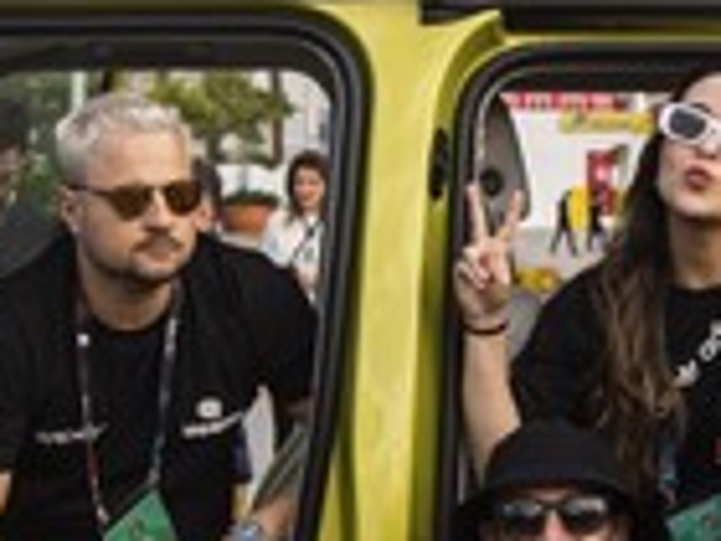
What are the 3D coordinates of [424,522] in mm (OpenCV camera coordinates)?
(89, 347, 3740)

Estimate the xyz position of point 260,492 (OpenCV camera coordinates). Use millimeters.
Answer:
(-149, 329, 4043)

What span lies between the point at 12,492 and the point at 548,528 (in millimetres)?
988

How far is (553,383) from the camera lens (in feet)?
13.1

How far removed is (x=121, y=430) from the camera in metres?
4.14

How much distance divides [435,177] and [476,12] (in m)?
0.24

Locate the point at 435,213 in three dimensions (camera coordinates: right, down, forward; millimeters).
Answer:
(104, -78, 3777)

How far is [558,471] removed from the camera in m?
3.52

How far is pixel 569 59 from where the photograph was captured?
12.7 feet

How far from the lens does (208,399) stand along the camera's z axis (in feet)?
13.6

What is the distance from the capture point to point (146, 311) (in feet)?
13.6

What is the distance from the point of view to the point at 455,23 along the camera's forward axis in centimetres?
378

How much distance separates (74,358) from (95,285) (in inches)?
4.5

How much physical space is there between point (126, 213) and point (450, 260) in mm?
532

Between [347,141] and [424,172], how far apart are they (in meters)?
0.12

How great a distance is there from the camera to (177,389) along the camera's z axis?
4.15 meters

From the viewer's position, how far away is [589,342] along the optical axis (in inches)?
158
